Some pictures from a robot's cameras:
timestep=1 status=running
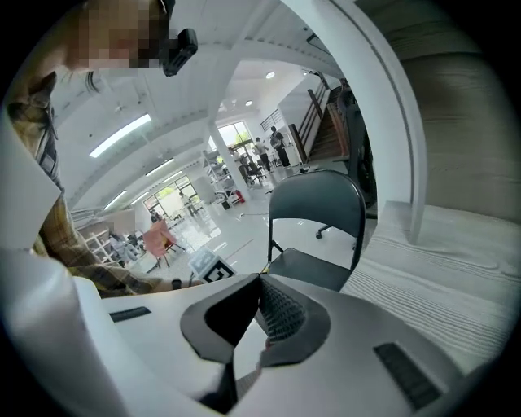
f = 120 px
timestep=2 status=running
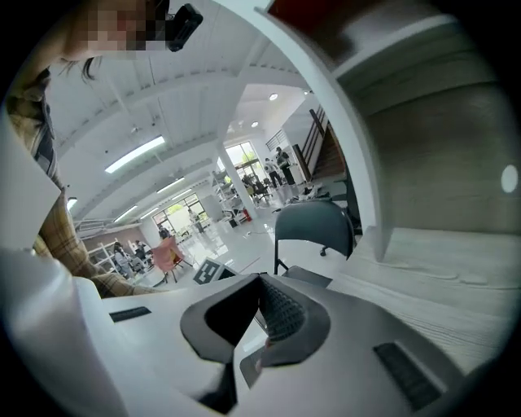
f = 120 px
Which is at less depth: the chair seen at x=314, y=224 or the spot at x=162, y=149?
the chair seen at x=314, y=224
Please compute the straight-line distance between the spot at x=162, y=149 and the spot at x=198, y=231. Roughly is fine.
309 cm
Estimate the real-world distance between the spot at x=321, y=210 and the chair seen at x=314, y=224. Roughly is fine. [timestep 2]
7 cm
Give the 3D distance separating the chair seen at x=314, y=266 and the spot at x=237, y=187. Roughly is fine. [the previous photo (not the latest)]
320 cm
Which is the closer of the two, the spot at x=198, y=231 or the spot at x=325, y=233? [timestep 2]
the spot at x=325, y=233
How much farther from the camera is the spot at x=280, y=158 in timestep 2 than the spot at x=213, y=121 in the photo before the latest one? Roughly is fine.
134 cm
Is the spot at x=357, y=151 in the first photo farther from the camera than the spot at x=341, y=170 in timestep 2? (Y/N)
N
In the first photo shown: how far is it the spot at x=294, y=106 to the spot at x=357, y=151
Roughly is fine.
410 cm
